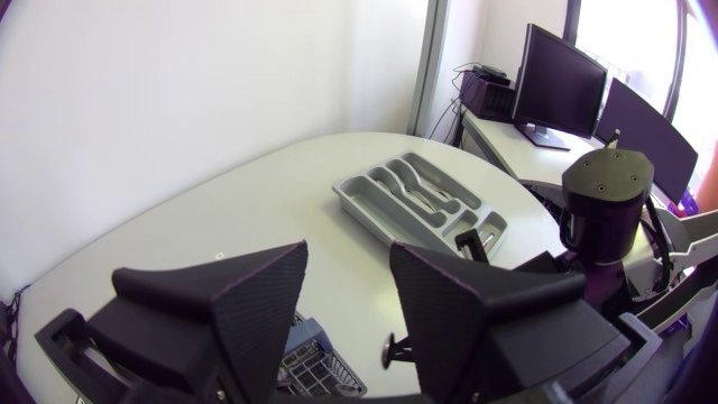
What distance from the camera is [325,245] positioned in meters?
0.505

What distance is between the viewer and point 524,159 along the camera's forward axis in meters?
0.860

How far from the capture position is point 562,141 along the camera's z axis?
1048 millimetres

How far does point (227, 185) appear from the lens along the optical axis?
0.630 meters

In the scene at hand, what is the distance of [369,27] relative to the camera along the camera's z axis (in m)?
0.799

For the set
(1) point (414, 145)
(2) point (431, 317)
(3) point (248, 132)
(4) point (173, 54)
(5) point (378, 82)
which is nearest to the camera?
(2) point (431, 317)

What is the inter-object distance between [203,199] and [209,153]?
133 mm

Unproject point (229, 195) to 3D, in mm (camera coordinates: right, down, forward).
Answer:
(-304, 32, 600)

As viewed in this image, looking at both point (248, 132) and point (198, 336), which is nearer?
point (198, 336)

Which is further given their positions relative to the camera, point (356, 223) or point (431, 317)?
point (356, 223)

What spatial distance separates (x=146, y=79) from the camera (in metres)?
0.403

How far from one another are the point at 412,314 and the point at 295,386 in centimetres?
22.0

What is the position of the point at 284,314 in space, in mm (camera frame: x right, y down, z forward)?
(-23, 47, 81)

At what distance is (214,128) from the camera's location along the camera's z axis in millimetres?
607

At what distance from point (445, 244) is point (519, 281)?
1.492ft

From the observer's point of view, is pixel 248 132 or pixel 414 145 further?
pixel 414 145

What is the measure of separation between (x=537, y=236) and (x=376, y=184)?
469 mm

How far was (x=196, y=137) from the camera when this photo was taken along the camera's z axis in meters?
0.579

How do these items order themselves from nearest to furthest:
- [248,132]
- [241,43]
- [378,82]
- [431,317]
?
[431,317] → [241,43] → [248,132] → [378,82]

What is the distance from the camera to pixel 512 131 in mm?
1066

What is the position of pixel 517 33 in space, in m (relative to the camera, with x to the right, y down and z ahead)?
(1.279, -1.134, 1.356)

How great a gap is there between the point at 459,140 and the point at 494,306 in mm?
1513

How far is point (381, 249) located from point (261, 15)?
2.108 feet
